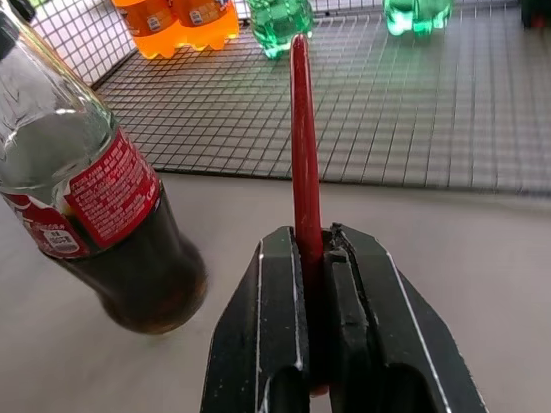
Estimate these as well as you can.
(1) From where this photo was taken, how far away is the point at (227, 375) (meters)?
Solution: 0.057 meters
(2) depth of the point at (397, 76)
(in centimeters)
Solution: 31.0 centimeters
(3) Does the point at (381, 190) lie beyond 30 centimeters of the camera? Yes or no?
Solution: no
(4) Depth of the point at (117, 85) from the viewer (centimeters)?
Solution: 41.7 centimeters
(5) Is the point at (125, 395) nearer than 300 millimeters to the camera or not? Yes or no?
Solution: yes
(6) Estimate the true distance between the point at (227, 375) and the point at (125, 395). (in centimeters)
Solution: 15.6 centimeters
